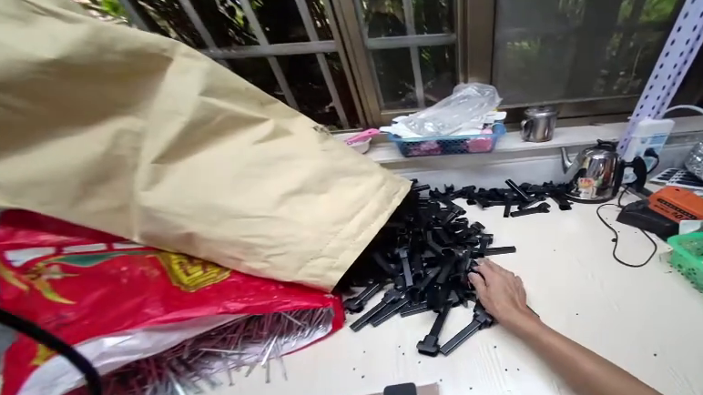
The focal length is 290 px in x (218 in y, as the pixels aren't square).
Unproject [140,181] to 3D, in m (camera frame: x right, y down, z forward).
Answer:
(-0.291, -0.021, 0.555)

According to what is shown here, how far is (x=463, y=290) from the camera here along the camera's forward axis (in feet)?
1.386

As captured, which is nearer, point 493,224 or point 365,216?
point 365,216

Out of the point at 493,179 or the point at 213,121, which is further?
the point at 493,179

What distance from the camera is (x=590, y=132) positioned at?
0.666 meters

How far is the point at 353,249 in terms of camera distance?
1.507 ft

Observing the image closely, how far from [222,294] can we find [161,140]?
0.307 m

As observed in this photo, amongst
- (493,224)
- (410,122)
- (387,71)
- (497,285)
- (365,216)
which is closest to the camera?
(497,285)

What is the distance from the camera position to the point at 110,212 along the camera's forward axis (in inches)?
26.22

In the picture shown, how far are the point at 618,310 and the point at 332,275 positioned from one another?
0.454 metres

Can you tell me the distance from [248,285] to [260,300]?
0.093 m

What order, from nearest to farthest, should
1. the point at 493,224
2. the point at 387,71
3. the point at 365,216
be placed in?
the point at 365,216 < the point at 493,224 < the point at 387,71

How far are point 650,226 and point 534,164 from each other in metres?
0.352

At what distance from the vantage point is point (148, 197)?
1.779 ft

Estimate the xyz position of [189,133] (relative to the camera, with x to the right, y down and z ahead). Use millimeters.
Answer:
(-213, -111, 530)

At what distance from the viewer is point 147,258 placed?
591 mm

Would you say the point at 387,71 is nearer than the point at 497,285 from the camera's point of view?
No

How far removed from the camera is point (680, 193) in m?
0.415

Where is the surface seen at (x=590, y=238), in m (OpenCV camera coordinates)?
(0.501, 0.106, 0.490)

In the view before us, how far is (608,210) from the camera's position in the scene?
56.1cm

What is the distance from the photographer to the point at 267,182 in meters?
0.498

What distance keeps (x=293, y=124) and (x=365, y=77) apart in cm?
35.2

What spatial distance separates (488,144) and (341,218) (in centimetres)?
42.3
